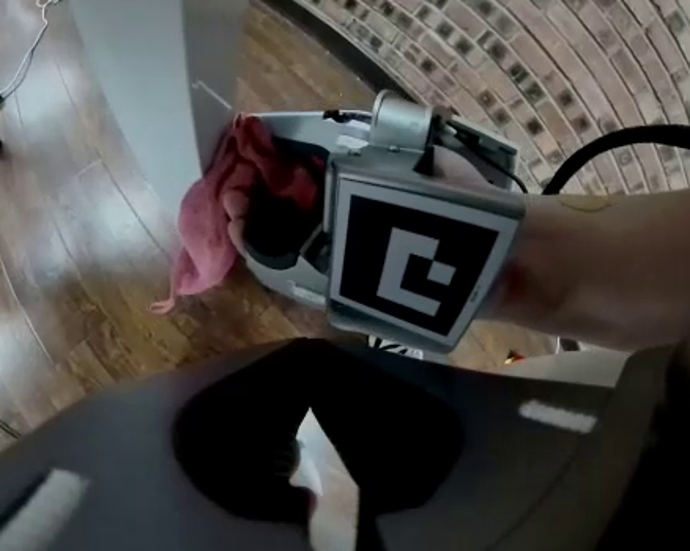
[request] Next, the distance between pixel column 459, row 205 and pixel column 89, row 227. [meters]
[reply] roughly 0.605m
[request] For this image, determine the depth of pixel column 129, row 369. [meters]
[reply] roughly 0.343m
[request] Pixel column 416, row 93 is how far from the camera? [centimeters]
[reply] roughly 64.2cm
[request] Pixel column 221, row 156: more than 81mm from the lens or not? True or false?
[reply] true
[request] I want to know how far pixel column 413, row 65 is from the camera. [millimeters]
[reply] roughly 568mm
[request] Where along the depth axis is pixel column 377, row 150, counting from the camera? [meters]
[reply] roughly 0.104m
